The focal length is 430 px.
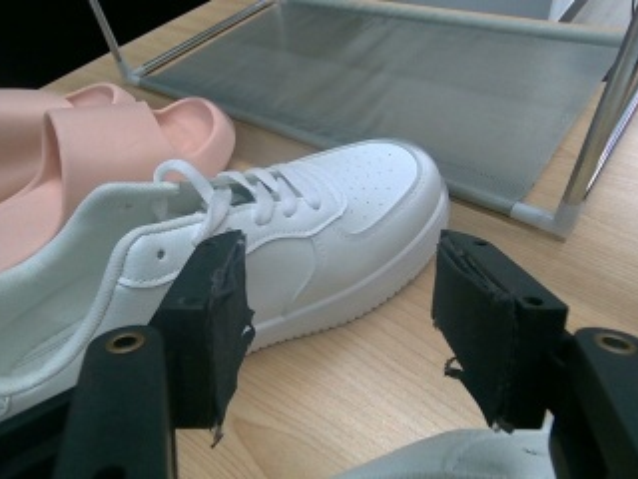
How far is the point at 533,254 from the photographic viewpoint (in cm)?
26.4

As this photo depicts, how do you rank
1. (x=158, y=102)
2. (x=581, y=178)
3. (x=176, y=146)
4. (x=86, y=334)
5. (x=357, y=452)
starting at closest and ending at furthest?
(x=86, y=334), (x=357, y=452), (x=581, y=178), (x=176, y=146), (x=158, y=102)

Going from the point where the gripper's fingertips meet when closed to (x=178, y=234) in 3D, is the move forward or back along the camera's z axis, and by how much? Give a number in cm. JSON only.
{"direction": "forward", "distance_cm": 5.9}

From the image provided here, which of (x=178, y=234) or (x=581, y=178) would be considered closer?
(x=178, y=234)

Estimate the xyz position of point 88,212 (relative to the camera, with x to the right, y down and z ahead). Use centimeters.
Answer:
(-10.6, -1.2, 19.5)

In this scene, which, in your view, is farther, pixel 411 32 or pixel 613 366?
pixel 411 32

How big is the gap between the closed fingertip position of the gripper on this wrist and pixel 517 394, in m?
0.051

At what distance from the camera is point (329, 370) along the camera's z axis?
0.755ft

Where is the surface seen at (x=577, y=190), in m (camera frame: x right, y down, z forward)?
(0.143, -0.027, 0.245)

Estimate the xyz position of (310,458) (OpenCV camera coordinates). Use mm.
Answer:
(-4, 102, 202)

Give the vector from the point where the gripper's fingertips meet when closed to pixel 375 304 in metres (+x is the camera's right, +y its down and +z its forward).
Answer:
(0.027, 0.030, 0.134)

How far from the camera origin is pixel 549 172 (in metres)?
0.305

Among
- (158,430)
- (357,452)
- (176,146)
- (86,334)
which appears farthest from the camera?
(176,146)

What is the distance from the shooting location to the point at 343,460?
0.654 ft

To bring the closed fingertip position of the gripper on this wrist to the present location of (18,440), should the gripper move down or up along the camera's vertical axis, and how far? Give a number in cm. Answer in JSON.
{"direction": "down", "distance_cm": 2.2}

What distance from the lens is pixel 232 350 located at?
0.084m

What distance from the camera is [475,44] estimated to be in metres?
0.439

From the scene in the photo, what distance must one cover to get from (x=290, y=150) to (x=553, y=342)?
316mm

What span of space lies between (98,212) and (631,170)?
1.088 feet

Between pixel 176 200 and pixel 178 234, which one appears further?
pixel 176 200

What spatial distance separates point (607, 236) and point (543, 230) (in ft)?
0.115

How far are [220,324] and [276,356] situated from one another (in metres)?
0.170

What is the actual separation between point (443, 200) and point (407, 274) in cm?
4.8

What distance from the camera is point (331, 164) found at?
24.3cm

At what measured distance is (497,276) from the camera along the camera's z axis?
8.2 cm

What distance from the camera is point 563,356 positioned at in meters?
0.073

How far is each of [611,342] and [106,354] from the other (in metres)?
0.077
